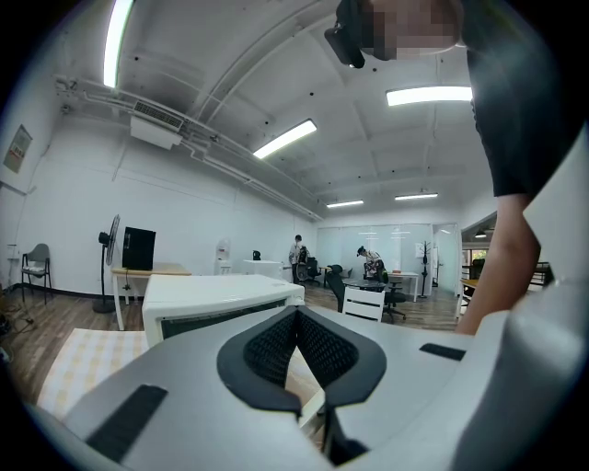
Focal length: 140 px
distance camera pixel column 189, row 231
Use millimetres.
2355

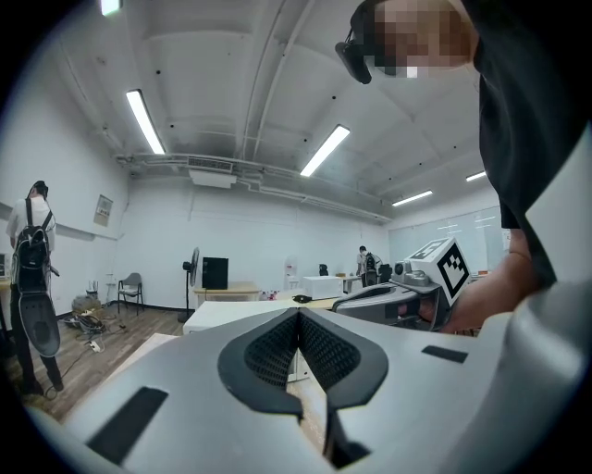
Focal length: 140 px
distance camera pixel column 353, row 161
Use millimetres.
3093

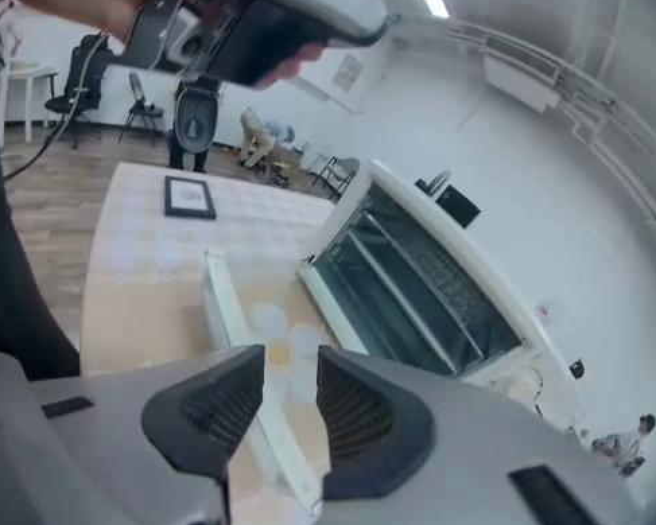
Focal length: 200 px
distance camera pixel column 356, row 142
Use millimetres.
3346

